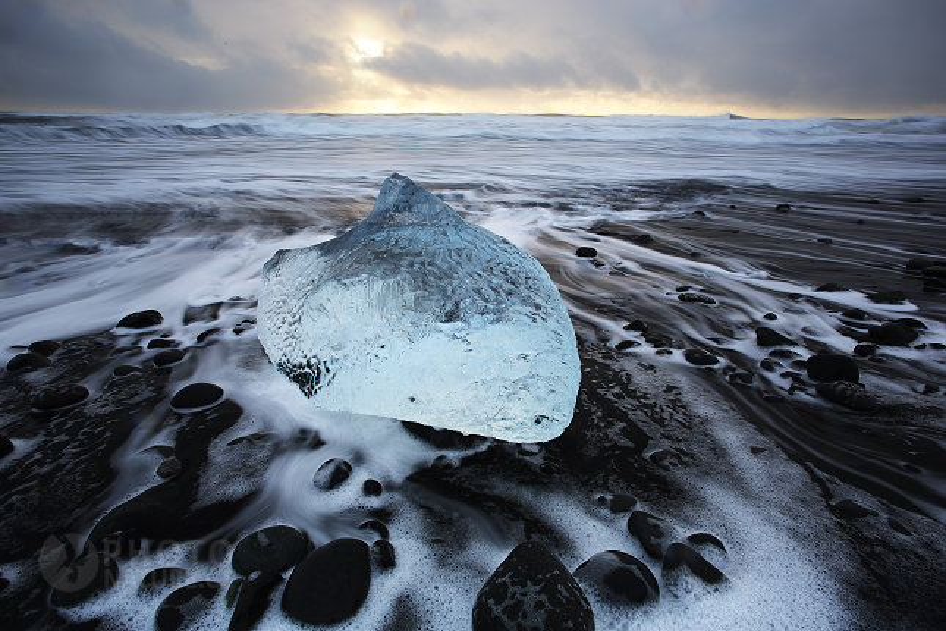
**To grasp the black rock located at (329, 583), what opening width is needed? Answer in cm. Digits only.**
11.2

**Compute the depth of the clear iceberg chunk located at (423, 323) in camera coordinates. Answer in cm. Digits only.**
115.8

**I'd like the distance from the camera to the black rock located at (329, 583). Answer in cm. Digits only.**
84.0

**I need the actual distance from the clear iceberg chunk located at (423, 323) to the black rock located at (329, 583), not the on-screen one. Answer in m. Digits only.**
0.521

